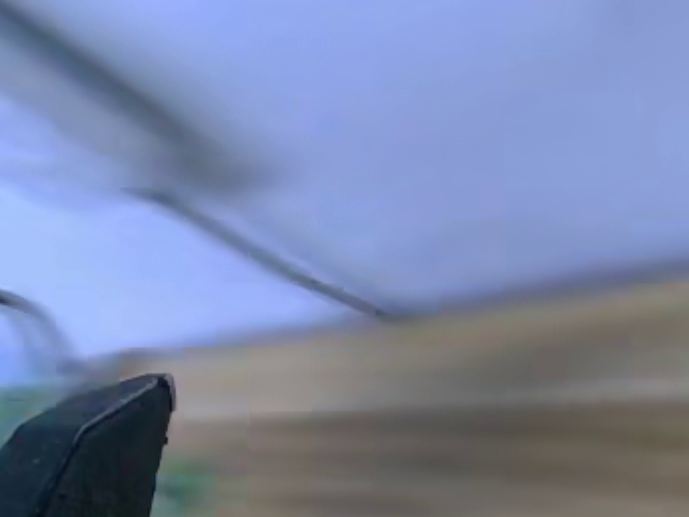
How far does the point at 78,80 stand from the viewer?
333 millimetres

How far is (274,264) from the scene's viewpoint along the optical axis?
511mm

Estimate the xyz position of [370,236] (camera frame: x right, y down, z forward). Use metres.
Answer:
(0.015, -0.012, 0.450)

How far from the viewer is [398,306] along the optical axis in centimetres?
46.2

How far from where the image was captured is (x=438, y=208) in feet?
1.334

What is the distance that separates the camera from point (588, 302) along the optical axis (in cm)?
35.3

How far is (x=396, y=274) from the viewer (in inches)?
18.76

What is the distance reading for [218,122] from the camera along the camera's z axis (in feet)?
1.261

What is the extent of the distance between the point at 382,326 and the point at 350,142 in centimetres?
12.8

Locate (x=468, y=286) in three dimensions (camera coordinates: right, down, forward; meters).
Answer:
(0.074, 0.017, 0.461)

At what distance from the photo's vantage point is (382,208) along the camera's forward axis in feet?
1.379

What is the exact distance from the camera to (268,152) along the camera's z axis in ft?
1.310

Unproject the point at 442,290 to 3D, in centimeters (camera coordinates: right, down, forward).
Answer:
(5.7, 1.8, 44.8)
